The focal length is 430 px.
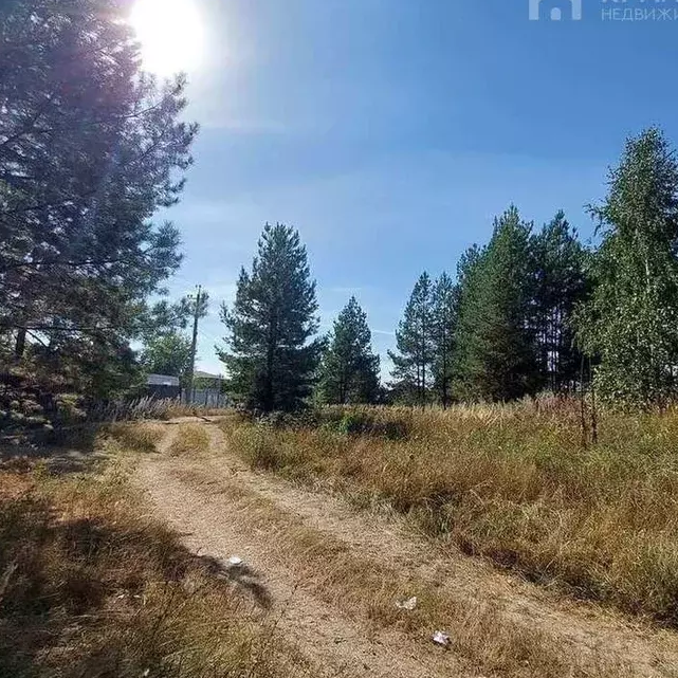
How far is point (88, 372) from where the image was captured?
628cm

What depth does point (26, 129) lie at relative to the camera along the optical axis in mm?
5140

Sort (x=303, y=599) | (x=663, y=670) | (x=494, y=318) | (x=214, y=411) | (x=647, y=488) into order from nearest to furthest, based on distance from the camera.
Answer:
1. (x=663, y=670)
2. (x=303, y=599)
3. (x=647, y=488)
4. (x=494, y=318)
5. (x=214, y=411)

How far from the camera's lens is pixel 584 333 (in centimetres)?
1332

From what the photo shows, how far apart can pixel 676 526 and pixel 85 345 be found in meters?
7.32

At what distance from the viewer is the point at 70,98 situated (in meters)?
5.33

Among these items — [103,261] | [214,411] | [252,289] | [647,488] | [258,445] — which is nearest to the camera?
[647,488]

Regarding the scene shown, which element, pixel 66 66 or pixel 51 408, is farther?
pixel 51 408

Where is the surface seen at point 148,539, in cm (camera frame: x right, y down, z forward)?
(-201, 214, 466)

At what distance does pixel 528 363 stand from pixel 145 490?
75.9ft

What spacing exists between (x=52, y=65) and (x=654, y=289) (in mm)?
13703

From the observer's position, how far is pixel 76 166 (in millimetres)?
5433

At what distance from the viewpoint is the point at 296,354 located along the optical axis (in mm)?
19489

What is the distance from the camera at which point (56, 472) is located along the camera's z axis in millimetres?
8285

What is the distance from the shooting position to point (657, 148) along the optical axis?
40.8ft

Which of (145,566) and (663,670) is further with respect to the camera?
(145,566)

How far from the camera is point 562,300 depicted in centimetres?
2897

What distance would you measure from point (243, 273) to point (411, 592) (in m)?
17.7

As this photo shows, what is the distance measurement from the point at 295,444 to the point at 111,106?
262 inches

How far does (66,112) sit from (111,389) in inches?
143

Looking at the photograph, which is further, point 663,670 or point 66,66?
point 66,66

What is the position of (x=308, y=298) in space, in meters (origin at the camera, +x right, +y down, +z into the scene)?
(-1.38, -1.82, 20.20)

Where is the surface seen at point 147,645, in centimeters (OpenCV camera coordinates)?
(-111, 178, 253)
